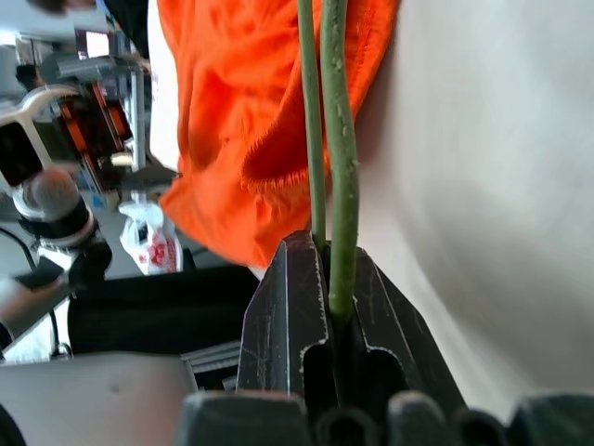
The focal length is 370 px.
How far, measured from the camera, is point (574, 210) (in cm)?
8.0

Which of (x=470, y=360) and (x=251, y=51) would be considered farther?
(x=251, y=51)

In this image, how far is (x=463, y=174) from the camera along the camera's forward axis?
0.105 m

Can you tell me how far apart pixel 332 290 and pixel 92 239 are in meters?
0.468

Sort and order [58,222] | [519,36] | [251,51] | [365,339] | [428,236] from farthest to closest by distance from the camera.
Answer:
1. [58,222]
2. [251,51]
3. [428,236]
4. [519,36]
5. [365,339]

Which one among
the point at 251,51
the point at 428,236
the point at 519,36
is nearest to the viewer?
the point at 519,36

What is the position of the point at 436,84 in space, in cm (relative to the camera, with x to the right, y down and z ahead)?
(4.4, -4.2, 11.0)

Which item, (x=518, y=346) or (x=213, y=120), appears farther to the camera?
(x=213, y=120)

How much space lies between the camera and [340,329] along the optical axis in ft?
0.211

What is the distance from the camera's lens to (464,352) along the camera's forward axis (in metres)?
0.111

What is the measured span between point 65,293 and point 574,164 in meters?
0.486

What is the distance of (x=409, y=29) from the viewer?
0.117 meters

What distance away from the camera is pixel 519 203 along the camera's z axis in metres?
0.090

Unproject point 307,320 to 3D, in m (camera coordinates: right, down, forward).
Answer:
(0.003, 0.016, 0.060)

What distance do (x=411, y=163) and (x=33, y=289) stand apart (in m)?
0.443

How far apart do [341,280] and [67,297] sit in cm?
45.9

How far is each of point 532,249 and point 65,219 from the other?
1.456 ft

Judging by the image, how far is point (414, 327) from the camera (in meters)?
0.063

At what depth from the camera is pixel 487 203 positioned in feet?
0.323

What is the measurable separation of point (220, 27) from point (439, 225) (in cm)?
18.6

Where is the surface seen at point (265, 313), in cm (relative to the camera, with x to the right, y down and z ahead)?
(-0.5, 1.6, 6.5)

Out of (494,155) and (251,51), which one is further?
(251,51)

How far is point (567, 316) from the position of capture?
3.30 inches
